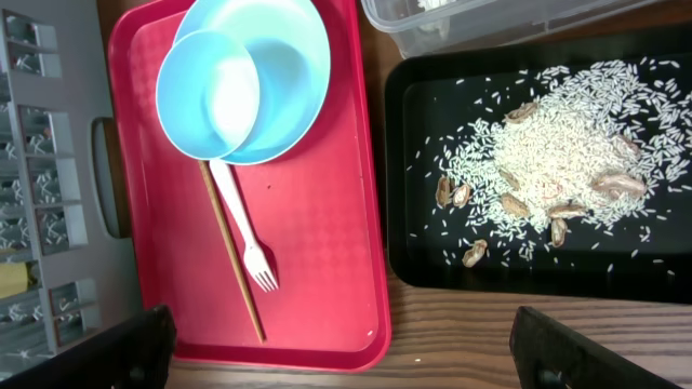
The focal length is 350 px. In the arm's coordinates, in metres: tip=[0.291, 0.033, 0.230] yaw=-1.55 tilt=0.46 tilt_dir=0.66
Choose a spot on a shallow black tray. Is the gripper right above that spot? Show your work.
Shallow black tray: at (428, 103)
Spot straight below the gripper: (417, 217)
Offset right in the image: about 0.008 m
Offset up in the image: about 0.103 m
Image right, in the arm's axes = (cos(yaw), sin(yaw)) = (cos(-1.55), sin(-1.55)) = (0.021, -1.000)
Image up, in the arm's axes = (-sin(yaw), cos(yaw)) = (1.000, 0.021)
Move = offset right * image right + offset up * image up = 0.008 * (0.021, -1.000) + 0.103 * (1.000, 0.021) = (0.103, -0.006) m
Goal = tip + move = (0.291, 0.033) + (0.103, -0.006) = (0.394, 0.027) m
Distance to move = sqrt(0.103^2 + (-0.006)^2) = 0.103 m
Lined up (within 0.02 m)? 0.103 >= 0.02, so no
